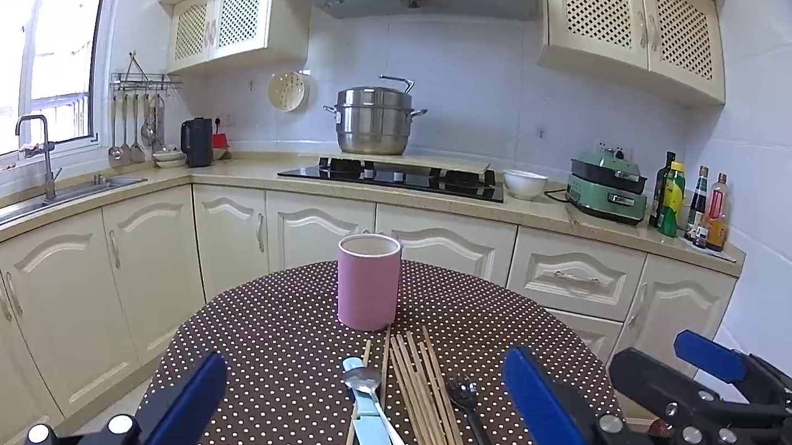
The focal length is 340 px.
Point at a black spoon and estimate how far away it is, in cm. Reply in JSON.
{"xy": [476, 427], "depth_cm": 28.3}
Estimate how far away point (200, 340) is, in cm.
39.2
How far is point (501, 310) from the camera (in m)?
0.494
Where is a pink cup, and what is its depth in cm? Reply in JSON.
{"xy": [368, 283], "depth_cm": 42.1}
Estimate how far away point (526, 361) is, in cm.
9.8
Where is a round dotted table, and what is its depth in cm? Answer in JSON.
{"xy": [262, 383], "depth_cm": 33.6}
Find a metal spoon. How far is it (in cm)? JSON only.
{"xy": [388, 422], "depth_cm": 28.1}
